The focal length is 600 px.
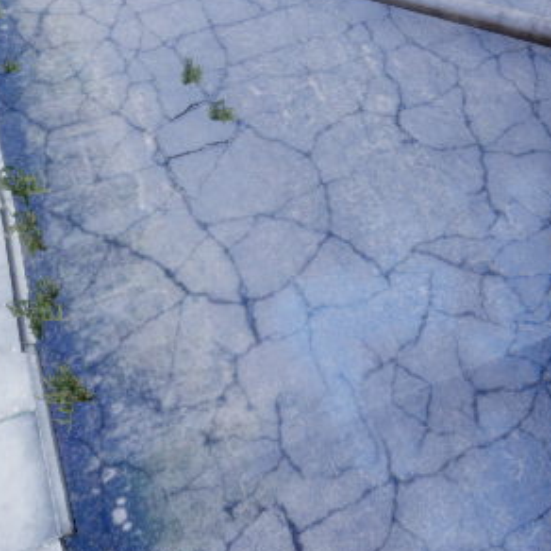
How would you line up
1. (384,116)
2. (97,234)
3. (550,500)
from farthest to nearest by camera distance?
(384,116), (97,234), (550,500)

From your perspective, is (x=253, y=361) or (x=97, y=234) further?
(x=97, y=234)

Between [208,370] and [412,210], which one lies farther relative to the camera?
[412,210]

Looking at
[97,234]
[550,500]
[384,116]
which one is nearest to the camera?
[550,500]

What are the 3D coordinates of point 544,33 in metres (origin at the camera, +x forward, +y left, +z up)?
(7.21, -3.44, 3.11)

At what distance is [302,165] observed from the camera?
6.41 meters

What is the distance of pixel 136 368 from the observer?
17.7ft

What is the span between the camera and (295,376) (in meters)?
5.46

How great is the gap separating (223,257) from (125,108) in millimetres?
2130

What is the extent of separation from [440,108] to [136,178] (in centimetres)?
359

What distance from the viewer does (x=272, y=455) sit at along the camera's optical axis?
5.18 m

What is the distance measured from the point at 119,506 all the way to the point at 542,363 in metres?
3.86

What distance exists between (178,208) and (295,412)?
2289 millimetres

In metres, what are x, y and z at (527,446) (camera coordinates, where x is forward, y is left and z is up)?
(5.33, -2.19, -1.44)

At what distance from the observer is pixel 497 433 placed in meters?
5.36

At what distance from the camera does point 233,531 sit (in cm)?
493

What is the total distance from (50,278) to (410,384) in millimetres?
3292

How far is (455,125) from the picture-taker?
267 inches

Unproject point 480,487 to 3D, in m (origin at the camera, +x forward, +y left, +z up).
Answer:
(5.17, -1.71, -1.72)

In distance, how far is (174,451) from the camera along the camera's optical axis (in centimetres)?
514

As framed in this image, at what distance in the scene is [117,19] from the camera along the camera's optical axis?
23.4 feet

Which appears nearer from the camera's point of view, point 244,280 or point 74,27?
point 244,280

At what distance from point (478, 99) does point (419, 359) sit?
3411 mm
